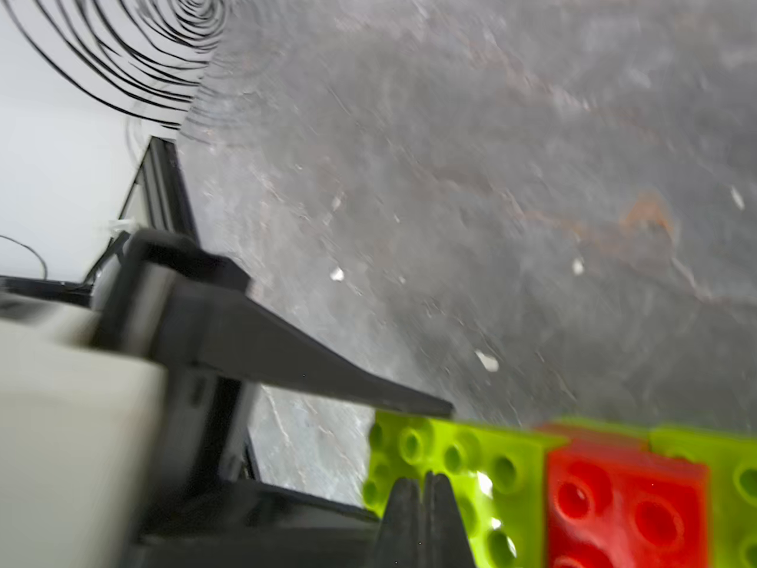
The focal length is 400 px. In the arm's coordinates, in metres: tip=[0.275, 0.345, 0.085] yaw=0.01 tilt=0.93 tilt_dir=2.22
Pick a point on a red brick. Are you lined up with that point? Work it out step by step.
Red brick: pixel (624, 530)
Spot straight below the gripper: (462, 480)
Offset right in the image ≈ 0.041 m
Offset up in the image ≈ -0.002 m
Image right, in the arm's axes = (cos(yaw), sin(yaw)) = (cos(0.01), sin(0.01)) = (1.000, 0.010)
Image up, in the arm's axes = (-sin(yaw), cos(yaw)) = (-0.010, 1.000)
Move = offset right × image right + offset up × image up = 0.041 × (1.000, 0.010) + (-0.002) × (-0.010, 1.000) = (0.041, -0.002) m
Goal = tip + move = (0.275, 0.345) + (0.041, -0.002) = (0.316, 0.343) m
Distance to move = √(0.041² + (-0.002)²) = 0.041 m
Lined up (within 0.02 m)? 0.041 ≥ 0.02, so no
